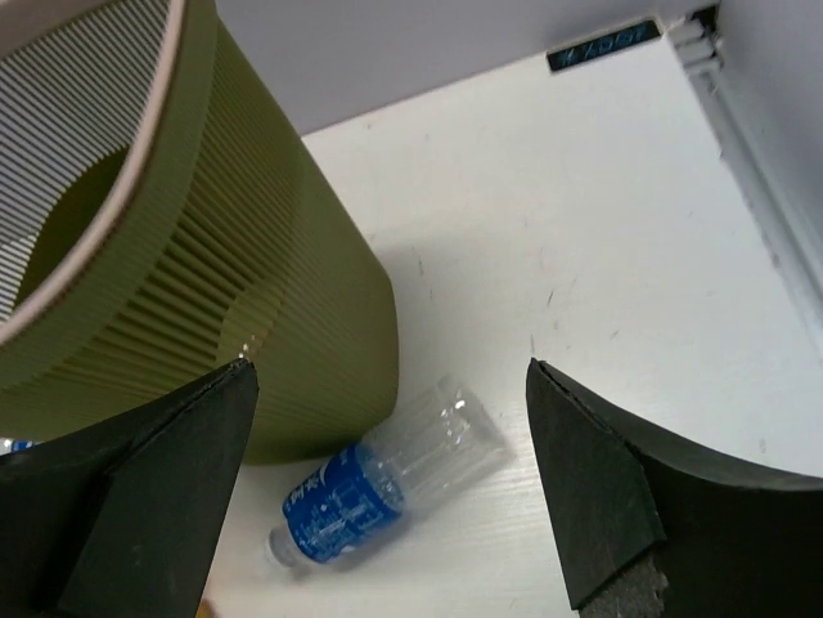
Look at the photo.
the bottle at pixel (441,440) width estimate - 0.065 m
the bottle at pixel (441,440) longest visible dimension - 0.198 m
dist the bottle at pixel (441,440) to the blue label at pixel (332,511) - 0.103 m
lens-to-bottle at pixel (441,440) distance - 0.407 m
